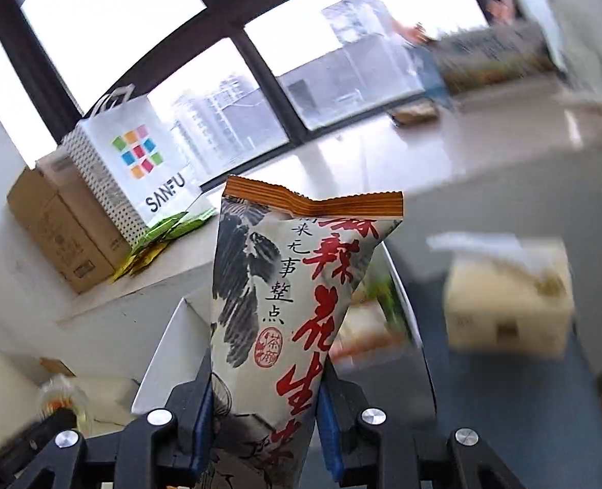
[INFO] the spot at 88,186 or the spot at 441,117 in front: the spot at 441,117
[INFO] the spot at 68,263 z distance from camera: 72.5 centimeters
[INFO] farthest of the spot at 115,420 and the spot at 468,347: the spot at 115,420
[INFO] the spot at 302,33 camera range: 74.3 centimeters
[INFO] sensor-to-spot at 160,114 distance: 91.5 centimeters
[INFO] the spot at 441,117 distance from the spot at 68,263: 101.0 centimeters
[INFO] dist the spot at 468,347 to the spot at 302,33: 84.8 centimeters
